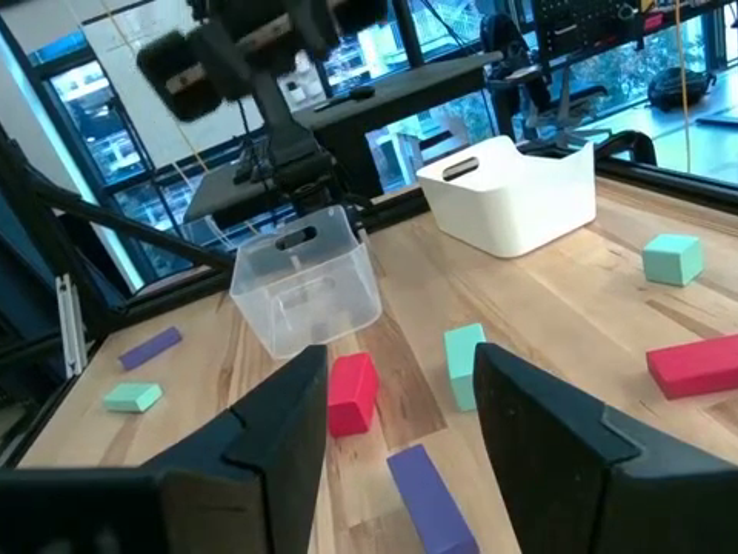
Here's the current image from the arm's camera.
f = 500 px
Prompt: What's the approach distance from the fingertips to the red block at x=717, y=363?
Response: approx. 15.7 centimetres

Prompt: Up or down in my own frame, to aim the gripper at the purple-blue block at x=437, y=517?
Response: down

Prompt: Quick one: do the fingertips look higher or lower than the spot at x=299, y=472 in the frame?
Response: higher

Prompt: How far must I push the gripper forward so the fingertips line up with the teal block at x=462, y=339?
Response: approx. 23.6 centimetres

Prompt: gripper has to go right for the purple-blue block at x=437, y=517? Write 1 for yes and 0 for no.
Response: 1

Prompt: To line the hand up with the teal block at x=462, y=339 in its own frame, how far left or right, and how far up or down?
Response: right 6.5 centimetres, then down 11.7 centimetres

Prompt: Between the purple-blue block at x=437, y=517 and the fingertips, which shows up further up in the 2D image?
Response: the fingertips

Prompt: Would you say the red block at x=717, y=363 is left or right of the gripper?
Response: right

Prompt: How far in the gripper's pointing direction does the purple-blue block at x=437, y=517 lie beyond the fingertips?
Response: approx. 10.4 centimetres

